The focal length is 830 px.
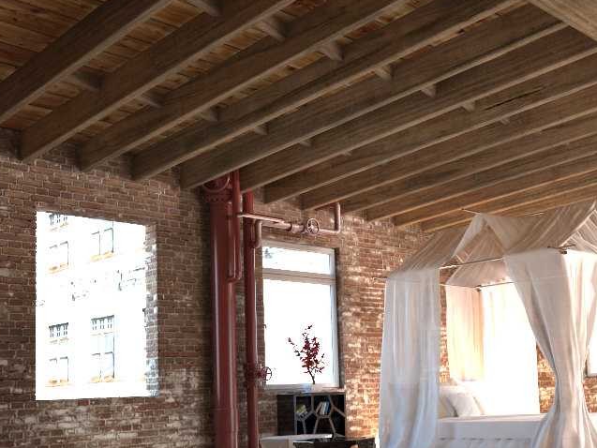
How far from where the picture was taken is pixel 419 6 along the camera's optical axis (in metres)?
6.08

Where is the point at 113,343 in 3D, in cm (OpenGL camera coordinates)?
(-652, -427, -2978)

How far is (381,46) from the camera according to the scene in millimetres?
6332

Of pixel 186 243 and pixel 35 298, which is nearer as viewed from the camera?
pixel 35 298

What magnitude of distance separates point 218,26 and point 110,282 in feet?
83.8

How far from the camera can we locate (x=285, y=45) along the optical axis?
20.5 ft

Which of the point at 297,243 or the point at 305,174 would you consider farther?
the point at 297,243

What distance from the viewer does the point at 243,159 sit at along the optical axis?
8412mm

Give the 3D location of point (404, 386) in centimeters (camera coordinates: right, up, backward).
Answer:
(114, -175, -874)

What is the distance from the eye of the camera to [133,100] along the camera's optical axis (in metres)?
7.49

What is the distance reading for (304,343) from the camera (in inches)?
398

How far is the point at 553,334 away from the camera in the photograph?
7.57 metres

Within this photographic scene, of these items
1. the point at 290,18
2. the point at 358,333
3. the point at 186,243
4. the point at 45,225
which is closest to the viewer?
the point at 290,18

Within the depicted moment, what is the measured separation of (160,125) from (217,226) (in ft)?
6.35

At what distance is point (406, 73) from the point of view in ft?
22.7

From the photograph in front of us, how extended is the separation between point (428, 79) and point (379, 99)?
0.54 meters

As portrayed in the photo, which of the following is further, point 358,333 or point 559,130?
point 358,333

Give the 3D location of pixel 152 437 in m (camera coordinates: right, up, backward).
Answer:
(-1.47, -2.16, -8.37)

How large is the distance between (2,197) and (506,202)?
6.22m

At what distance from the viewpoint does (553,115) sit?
7812 mm

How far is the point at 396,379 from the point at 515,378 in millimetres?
1886

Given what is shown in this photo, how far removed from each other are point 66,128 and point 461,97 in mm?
3406

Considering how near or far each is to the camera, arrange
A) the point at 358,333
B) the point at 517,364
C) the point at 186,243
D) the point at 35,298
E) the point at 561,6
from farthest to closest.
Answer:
the point at 358,333 → the point at 517,364 → the point at 186,243 → the point at 35,298 → the point at 561,6
